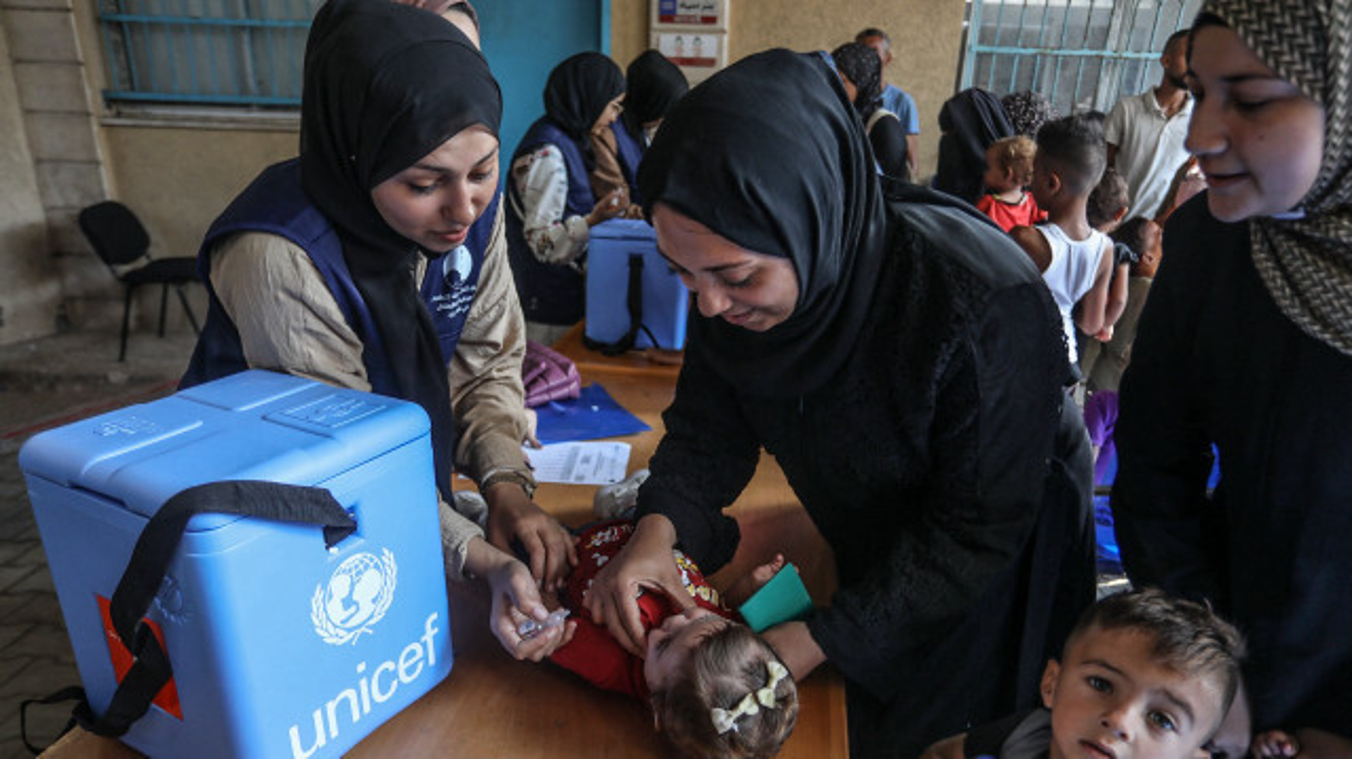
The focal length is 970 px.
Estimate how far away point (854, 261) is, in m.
1.139
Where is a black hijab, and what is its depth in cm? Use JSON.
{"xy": [778, 204], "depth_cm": 101.7}
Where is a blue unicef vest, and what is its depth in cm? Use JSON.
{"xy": [324, 248], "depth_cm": 121.4}
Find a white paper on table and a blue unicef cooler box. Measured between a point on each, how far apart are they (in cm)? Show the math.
White paper on table: at (579, 461), depth ≈ 169.4 cm
Blue unicef cooler box: at (617, 288), depth ≈ 226.3 cm
Gap across the image ≈ 35.7 cm
Depth gap = 226.3 - 169.4 = 56.9 cm
Distance = sqrt(gap across the image^2 + depth gap^2) = sqrt(35.7^2 + 56.9^2) = 67.2 cm
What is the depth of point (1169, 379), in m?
1.140
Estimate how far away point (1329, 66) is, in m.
0.847
